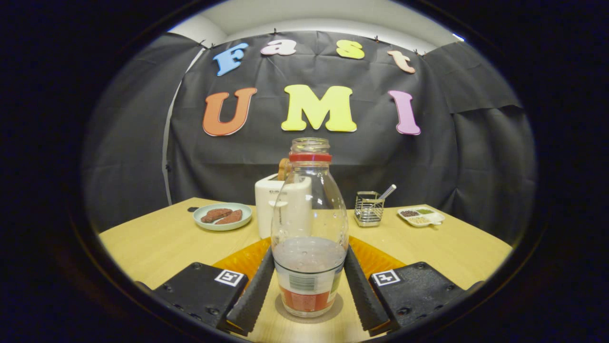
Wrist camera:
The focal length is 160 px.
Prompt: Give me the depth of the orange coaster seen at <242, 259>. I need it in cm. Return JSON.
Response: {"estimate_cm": 9.2}

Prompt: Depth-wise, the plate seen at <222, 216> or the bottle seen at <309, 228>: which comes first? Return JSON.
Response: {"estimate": "bottle"}

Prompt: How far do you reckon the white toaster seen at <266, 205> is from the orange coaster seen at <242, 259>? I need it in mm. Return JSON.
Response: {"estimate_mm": 209}

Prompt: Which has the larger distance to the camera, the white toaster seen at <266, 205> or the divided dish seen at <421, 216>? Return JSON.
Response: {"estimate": "divided dish"}

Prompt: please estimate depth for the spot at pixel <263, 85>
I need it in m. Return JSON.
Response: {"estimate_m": 0.639}

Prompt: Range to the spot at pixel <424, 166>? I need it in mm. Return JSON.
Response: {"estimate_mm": 648}

